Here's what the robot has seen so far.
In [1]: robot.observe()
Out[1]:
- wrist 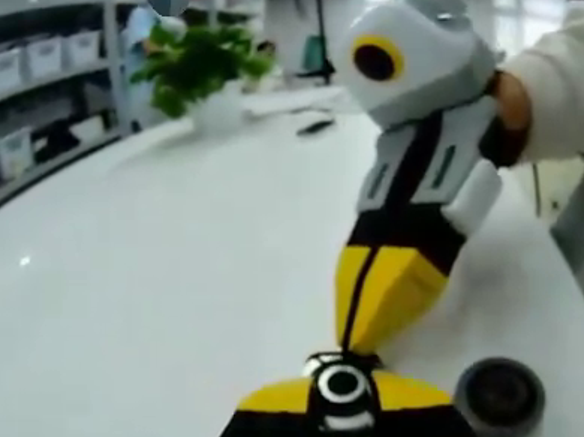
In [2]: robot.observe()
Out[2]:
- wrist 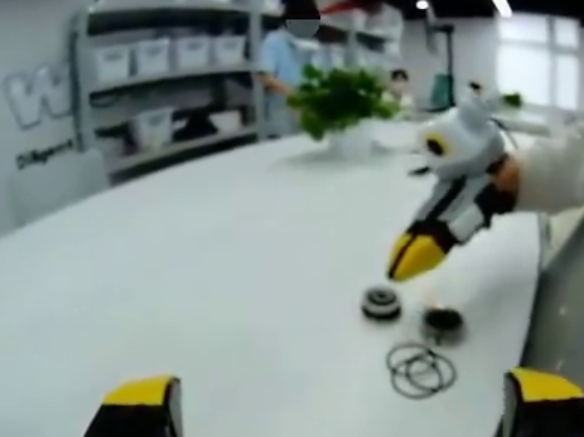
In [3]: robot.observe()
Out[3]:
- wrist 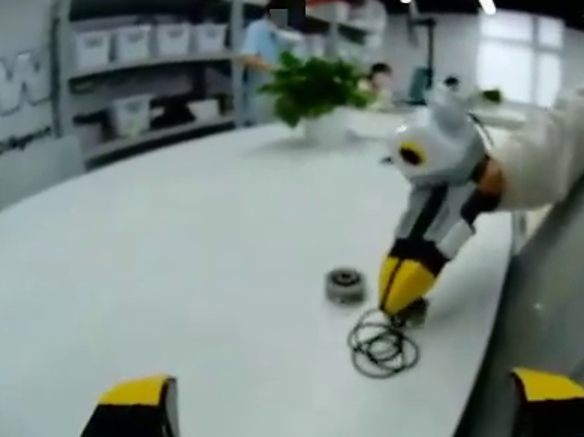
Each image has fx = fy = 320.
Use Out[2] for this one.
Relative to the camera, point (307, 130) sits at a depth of 38.1 in.
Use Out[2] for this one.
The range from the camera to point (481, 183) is 10.1 in.
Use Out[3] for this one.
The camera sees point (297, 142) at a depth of 42.1 in.
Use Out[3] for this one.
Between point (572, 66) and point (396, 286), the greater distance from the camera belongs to point (572, 66).
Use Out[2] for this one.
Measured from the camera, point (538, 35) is 124.1 in away.
